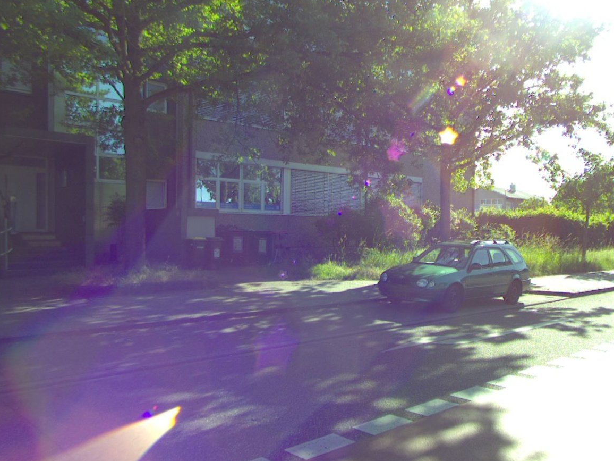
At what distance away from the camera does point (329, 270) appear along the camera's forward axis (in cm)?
1598

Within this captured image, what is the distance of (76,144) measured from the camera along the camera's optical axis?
52.7 ft

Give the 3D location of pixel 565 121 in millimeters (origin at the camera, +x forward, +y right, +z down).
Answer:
(19449, 9511, -3843)

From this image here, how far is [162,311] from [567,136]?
64.2ft

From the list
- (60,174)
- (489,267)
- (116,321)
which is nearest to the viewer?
(116,321)

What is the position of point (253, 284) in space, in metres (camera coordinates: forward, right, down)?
(13.13, -1.33, 1.30)

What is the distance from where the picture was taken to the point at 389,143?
472 inches

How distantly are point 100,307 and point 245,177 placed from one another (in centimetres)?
1475

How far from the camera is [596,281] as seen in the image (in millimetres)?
16710

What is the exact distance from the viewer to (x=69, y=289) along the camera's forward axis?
1066 centimetres

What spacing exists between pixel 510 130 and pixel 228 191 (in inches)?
583

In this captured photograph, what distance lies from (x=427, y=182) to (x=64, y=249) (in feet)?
71.8

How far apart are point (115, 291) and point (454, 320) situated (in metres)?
6.71

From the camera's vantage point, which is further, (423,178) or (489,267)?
(423,178)

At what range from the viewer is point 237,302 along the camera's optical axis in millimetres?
10357

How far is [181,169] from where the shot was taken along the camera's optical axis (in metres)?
21.5

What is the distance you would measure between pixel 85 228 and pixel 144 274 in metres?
4.98

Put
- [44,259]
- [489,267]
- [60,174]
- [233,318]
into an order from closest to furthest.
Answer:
[233,318], [489,267], [44,259], [60,174]

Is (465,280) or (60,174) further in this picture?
(60,174)

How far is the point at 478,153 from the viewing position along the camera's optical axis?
798 inches

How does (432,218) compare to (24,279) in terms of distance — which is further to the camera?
(432,218)

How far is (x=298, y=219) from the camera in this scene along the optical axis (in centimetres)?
2535

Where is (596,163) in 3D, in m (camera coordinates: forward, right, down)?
(27.88, 15.23, -3.39)
